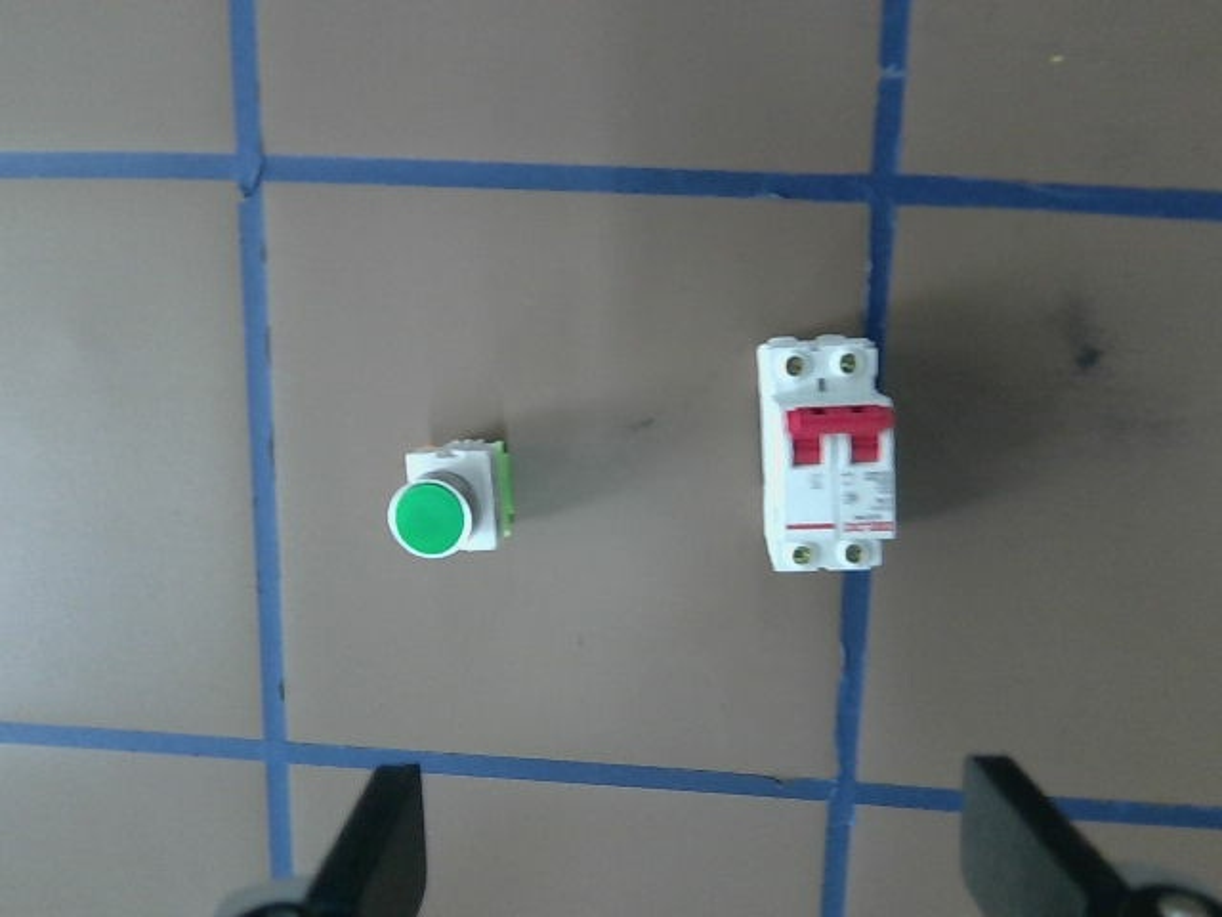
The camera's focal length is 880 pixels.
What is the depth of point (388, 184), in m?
0.34
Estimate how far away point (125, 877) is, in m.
0.40
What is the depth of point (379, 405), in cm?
35.0
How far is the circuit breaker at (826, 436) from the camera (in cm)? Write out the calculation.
Actual size: about 8.1 cm
Edge pixels: (823, 337), (832, 570)
Size in the image = sqrt((832 - 823)^2 + (570 - 337)^2) = 233 px
Distance from the camera = focal length * actual size / size in the image = 880 * 8.1 / 233 = 30.6 cm
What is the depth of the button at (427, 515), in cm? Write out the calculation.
Actual size: about 2.7 cm
Edge pixels: (400, 489), (459, 547)
Size in the image = sqrt((459 - 400)^2 + (547 - 489)^2) = 83 px
Distance from the camera = focal length * actual size / size in the image = 880 * 2.7 / 83 = 28.6 cm
